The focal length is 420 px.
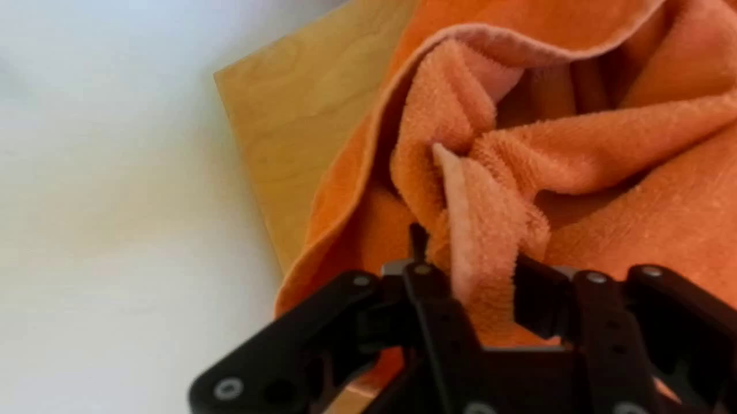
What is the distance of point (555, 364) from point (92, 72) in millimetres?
439

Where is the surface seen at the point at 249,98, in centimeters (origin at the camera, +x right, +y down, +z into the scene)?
(-11.1, -10.1, 38.4)

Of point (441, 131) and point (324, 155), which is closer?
point (441, 131)

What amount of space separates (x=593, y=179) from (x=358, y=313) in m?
0.13

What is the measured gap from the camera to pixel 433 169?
16.5cm

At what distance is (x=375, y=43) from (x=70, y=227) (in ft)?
0.91

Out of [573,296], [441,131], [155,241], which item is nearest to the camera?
[573,296]

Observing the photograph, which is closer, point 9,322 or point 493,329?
point 493,329

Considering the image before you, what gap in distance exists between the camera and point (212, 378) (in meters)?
0.08

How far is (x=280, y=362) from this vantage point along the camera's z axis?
0.291 feet

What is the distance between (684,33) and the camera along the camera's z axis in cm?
18.3

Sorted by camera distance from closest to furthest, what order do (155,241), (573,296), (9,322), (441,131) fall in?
(573,296) → (441,131) → (9,322) → (155,241)

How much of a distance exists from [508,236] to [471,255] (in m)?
0.01

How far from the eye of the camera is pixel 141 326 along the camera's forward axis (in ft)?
1.16

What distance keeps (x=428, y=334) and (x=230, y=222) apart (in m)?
0.37

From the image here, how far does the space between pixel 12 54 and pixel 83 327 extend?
229 millimetres

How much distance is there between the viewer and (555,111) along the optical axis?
214 mm

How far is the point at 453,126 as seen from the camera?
169mm

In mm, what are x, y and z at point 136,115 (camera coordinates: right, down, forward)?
(-219, -87, 395)

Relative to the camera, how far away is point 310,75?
1.144 feet

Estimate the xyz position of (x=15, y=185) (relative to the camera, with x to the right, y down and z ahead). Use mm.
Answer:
(-266, -17, 317)

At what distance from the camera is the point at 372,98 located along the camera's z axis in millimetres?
329
